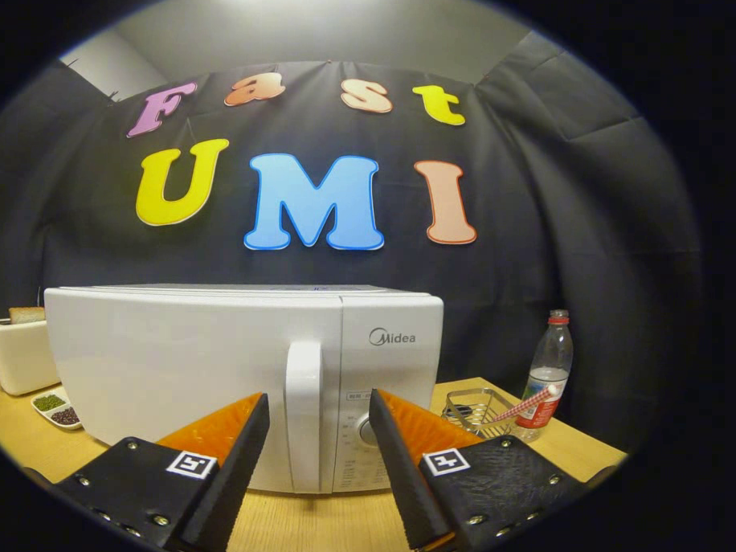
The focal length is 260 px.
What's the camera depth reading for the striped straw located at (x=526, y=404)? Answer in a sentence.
I'd say 0.205m.
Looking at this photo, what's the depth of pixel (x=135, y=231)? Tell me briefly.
Estimated at 0.507m.
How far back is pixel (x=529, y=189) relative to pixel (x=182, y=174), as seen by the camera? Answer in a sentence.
Pixel (x=529, y=189) is farther by 0.180m.
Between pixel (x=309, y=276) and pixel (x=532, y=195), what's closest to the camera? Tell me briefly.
Closer: pixel (x=309, y=276)
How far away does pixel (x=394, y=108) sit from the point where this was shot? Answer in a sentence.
It's roughly 0.741m from the lens.
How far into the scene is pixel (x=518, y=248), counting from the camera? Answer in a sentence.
The camera is 0.738m from pixel (x=518, y=248).
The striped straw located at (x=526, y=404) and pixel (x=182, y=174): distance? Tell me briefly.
0.909m
